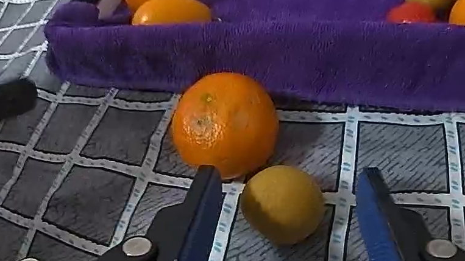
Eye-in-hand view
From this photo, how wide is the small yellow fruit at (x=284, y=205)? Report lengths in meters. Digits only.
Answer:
0.025
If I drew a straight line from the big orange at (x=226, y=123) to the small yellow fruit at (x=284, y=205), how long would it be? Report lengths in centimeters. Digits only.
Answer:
3.6
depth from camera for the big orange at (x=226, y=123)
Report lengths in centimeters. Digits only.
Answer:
13.0
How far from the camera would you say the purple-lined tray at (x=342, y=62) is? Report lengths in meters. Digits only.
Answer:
0.147
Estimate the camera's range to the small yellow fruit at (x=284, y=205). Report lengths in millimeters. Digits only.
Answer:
114
